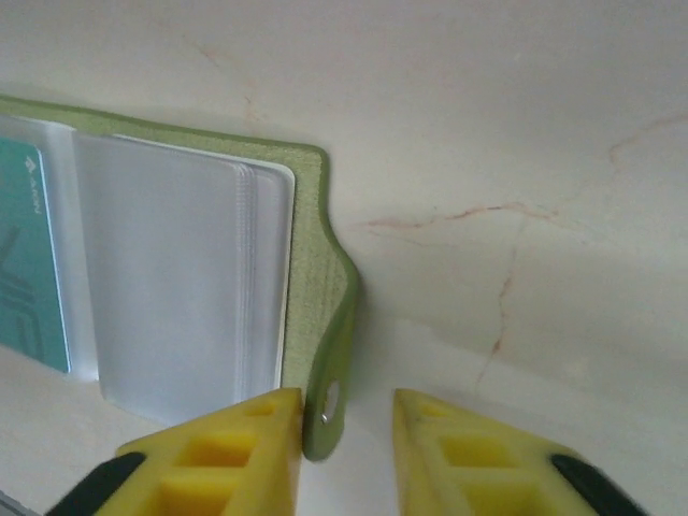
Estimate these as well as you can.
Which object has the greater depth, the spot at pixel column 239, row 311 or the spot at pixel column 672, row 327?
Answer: The spot at pixel column 239, row 311
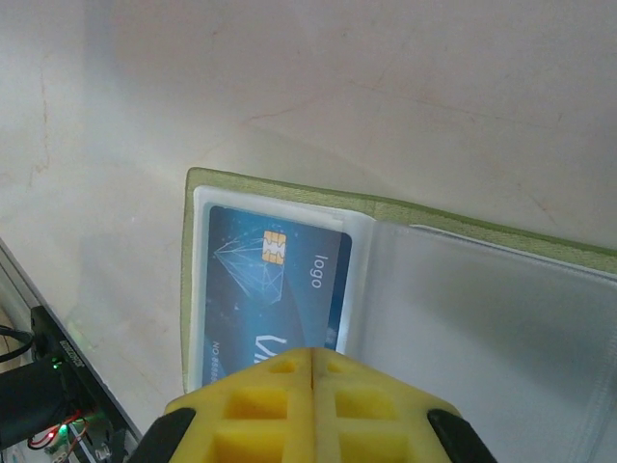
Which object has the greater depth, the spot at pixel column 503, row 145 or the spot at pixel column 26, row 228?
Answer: The spot at pixel column 26, row 228
